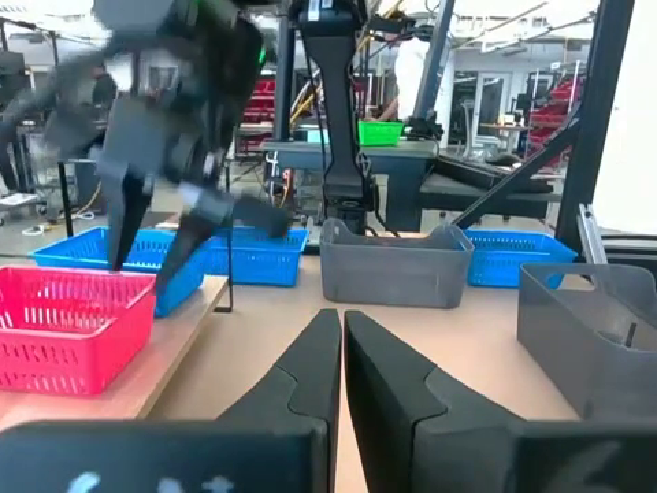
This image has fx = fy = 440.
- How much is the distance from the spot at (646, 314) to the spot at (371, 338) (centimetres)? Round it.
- Approximately 55 centimetres
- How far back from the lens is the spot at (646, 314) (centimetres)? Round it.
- Approximately 51 centimetres
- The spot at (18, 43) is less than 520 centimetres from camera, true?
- Yes
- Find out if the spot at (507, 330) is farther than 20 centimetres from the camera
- Yes
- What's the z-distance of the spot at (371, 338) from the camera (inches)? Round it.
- Approximately 3 inches
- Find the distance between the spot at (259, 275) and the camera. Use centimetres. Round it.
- Approximately 61 centimetres
